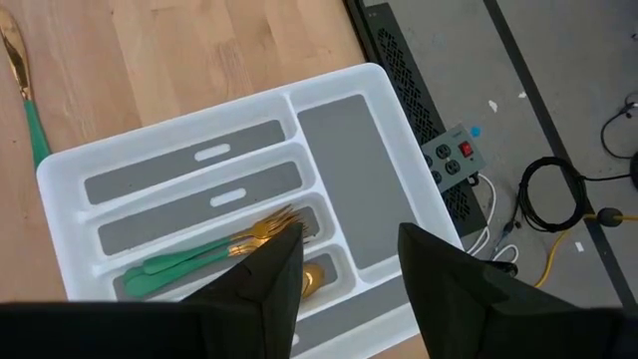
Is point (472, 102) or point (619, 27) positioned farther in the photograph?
point (619, 27)

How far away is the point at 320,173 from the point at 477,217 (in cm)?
48.7

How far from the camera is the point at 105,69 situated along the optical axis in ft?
1.28

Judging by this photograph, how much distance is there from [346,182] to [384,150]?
0.221 feet

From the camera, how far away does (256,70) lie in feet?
1.38

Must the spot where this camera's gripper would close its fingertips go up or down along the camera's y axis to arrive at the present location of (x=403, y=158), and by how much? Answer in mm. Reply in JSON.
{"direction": "up", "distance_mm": 48}

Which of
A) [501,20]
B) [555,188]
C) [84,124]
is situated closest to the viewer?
[84,124]

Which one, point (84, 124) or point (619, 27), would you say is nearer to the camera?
point (84, 124)

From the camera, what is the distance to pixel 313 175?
36.2 cm

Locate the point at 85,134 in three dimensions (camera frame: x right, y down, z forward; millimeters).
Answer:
(-274, -55, 373)

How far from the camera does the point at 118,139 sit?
0.33 m

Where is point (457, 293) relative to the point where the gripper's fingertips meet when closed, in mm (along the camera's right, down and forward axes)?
(19, 6, -39)

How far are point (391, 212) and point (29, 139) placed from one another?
0.43m

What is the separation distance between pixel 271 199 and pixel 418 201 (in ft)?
0.59

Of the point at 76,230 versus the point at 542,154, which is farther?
the point at 542,154

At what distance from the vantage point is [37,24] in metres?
0.39

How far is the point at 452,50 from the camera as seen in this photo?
149.9 centimetres

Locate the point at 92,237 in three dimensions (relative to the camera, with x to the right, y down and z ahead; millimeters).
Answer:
(-247, 61, 347)

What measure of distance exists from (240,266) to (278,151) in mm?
299

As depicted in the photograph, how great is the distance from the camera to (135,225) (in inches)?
14.11

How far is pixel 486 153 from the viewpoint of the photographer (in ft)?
4.65

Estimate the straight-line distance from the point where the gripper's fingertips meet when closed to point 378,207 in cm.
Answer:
30.3

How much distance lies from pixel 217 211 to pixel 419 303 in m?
0.32

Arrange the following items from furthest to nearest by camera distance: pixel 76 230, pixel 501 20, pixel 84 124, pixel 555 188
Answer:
pixel 501 20 > pixel 555 188 > pixel 84 124 > pixel 76 230

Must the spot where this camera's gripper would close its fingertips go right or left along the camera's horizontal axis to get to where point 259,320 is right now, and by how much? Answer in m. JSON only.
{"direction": "left", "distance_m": 0.022}

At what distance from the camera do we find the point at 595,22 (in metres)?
1.66

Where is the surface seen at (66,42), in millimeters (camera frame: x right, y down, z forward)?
(-309, -169, 390)
